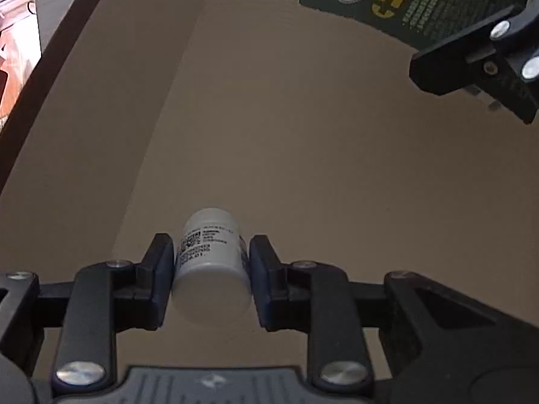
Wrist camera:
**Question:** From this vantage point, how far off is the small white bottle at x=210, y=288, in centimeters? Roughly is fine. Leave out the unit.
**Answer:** 12

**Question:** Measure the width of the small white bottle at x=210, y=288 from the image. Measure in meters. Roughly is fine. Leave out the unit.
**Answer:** 0.02

